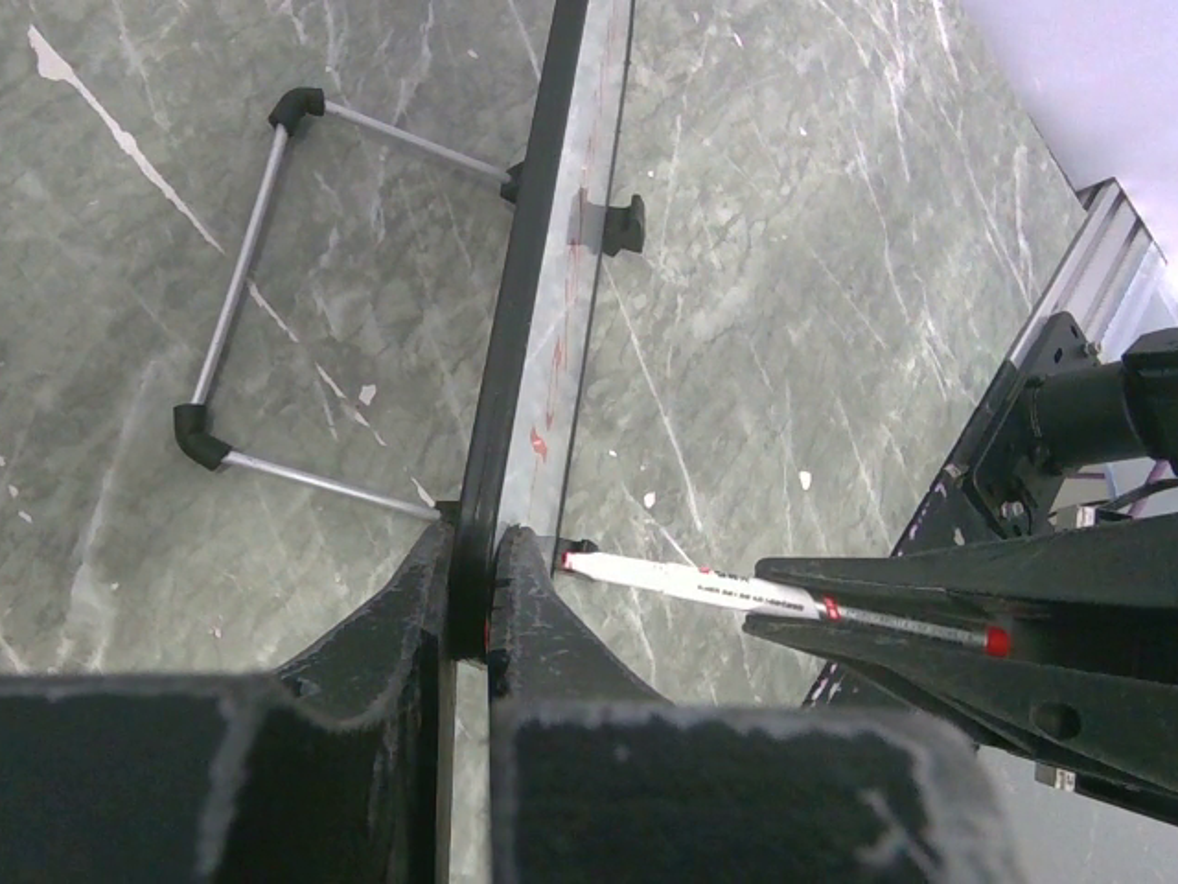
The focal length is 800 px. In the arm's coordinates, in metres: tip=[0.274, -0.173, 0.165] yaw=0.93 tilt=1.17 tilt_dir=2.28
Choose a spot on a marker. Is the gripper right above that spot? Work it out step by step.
Marker: pixel (698, 584)
Spot straight below the gripper: (292, 583)
Gap right in the picture ~ 0.090 m
Gap up in the picture ~ -0.003 m
Picture right, in the arm's axes = (cos(yaw), sin(yaw)) = (cos(0.93), sin(0.93)) = (0.598, 0.802)
Picture up, in the arm's axes = (-sin(yaw), cos(yaw)) = (-0.802, 0.598)
Move = gap right * picture right + gap up * picture up = 0.090 * (0.598, 0.802) + (-0.003) * (-0.802, 0.598) = (0.056, 0.070) m
Target = tip + move = (0.274, -0.173) + (0.056, 0.070) = (0.330, -0.103) m
Length of the move = sqrt(0.056**2 + 0.070**2) = 0.090 m
Lined up (within 0.02 m)? 0.090 >= 0.02, so no
